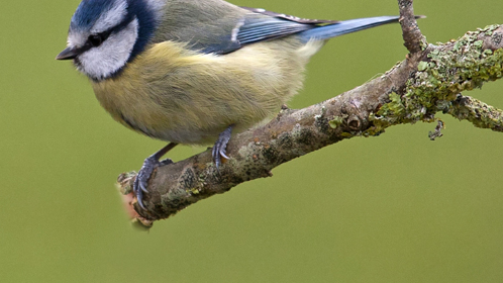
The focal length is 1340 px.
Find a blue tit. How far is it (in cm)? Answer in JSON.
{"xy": [190, 62], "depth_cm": 50.8}
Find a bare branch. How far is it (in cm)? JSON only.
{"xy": [457, 72], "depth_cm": 37.6}
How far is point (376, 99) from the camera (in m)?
0.387
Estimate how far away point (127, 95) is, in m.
0.512
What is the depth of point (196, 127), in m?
0.495
